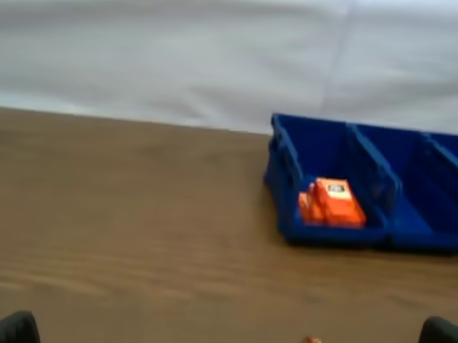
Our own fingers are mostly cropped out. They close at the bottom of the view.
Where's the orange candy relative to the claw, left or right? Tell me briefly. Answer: Right!
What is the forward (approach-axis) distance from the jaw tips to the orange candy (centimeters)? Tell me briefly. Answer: Approx. 28.1 cm.
